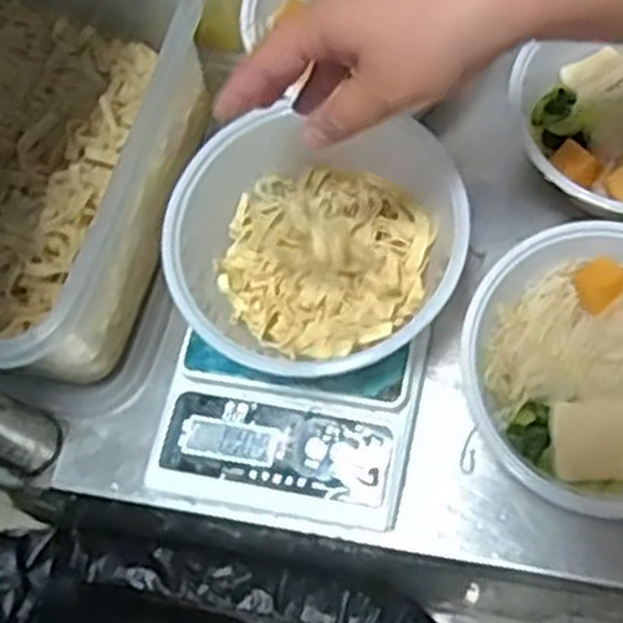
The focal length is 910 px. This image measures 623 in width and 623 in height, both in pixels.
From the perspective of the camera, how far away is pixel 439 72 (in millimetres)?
371

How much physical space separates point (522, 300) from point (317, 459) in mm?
154

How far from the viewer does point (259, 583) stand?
0.840 meters

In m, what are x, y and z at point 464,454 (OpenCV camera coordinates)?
(0.096, 0.086, 0.568)

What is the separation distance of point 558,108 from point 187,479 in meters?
0.333

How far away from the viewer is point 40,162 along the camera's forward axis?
1.998ft

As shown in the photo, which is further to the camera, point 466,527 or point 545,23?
point 466,527

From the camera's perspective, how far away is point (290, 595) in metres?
0.840

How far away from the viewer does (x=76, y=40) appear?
0.628 m

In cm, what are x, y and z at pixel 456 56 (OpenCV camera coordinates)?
(6.1, -10.7, 36.6)

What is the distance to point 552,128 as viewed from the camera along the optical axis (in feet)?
1.898

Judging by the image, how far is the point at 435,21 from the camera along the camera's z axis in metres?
0.362

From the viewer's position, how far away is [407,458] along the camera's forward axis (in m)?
0.558

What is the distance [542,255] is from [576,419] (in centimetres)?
9.8

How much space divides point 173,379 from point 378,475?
0.145 metres

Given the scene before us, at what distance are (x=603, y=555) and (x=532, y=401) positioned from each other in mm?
103

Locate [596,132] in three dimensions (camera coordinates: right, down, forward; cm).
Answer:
(18.9, -11.8, 57.4)

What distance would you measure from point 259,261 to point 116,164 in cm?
10.7

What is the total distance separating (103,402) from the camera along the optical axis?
0.615 m
